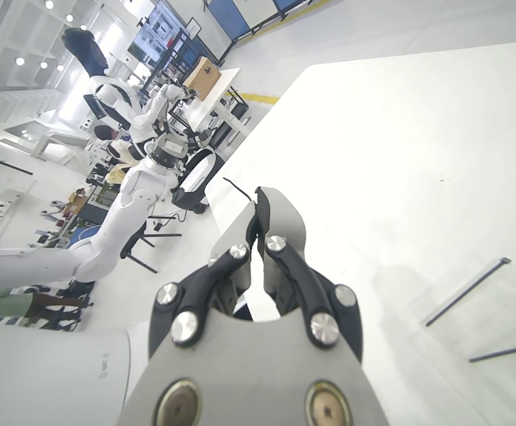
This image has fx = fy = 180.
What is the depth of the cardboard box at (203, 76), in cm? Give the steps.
True size ≈ 29.2 cm
Opposite edges: (195, 89), (213, 63)
Size in pixels = √((213 − 195)² + (89 − 63)²) = 32 px
Depth = focal length × true size ÷ size in pixels = 180 × 29.2 ÷ 32 = 164.2 cm
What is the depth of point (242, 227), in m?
0.104
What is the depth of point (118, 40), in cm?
360.7
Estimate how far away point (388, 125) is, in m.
0.330
